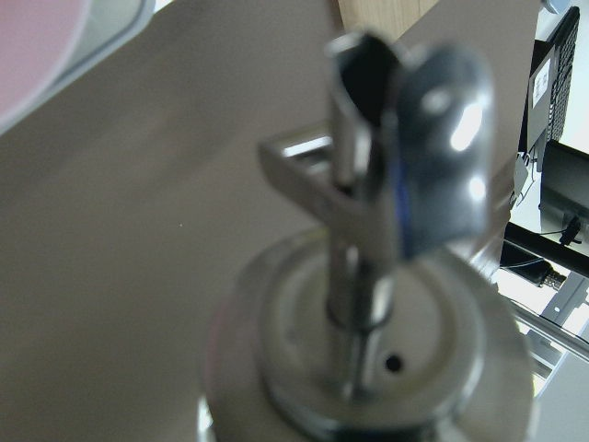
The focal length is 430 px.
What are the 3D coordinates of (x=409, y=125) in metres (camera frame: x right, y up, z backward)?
(0.026, 0.021, -0.096)

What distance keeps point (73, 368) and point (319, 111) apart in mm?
247

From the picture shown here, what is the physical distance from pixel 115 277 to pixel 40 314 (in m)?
0.044

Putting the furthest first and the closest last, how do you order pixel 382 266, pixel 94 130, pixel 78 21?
pixel 94 130
pixel 382 266
pixel 78 21

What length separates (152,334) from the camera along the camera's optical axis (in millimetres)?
311

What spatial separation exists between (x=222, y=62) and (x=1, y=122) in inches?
7.31

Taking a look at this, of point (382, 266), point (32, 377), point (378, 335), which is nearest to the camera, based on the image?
point (382, 266)

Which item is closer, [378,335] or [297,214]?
[378,335]

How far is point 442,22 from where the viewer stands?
38.3cm

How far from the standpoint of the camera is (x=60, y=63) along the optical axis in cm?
7.9

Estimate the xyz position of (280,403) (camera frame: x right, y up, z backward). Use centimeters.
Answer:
(-0.5, -5.9, -13.8)

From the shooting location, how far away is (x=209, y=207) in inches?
11.51

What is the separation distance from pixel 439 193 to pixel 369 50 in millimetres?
37

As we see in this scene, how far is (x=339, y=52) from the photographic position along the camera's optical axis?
9.4 centimetres

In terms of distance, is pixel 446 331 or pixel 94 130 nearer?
pixel 446 331

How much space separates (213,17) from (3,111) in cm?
17.8

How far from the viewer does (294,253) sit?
0.176 meters

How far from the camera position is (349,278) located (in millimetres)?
131

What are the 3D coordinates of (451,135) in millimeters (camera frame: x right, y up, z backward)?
(35, 19, -97)

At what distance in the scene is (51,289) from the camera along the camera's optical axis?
23.9cm

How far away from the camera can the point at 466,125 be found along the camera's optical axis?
0.097 meters

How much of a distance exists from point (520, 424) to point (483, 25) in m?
0.414
